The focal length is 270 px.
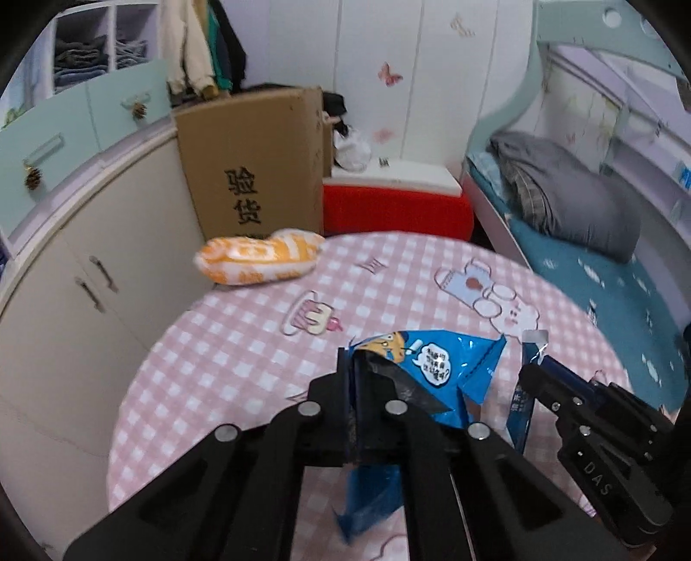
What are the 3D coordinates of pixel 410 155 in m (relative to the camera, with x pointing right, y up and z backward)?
(0.361, 0.768, -1.367)

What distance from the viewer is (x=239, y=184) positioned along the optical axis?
2.581ft

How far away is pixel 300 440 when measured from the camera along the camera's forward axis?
6.7 cm

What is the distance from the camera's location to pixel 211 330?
0.228 metres

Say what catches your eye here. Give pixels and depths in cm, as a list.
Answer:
- red chest (397, 207): 120.4 cm
- orange-and-white snack bag (258, 261): 24.2 cm
- brown cardboard box (255, 172): 75.7 cm
- blue snack wrapper (436, 370): 10.5 cm

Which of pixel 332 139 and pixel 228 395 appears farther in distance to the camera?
pixel 332 139

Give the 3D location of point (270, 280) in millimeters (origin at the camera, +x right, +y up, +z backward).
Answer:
(-79, 8, -261)

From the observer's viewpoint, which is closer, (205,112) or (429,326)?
(429,326)

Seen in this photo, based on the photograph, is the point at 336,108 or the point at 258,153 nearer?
the point at 258,153

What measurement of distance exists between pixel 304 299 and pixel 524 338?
20.0 centimetres

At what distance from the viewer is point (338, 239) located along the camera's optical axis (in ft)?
1.061

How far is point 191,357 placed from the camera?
0.207m

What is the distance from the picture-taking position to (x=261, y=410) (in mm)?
182

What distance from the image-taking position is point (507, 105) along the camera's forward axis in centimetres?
102.2

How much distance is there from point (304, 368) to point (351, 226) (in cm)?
115.3

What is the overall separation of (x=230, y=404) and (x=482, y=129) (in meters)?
1.637

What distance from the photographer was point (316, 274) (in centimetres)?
28.2

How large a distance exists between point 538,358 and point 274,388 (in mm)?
199
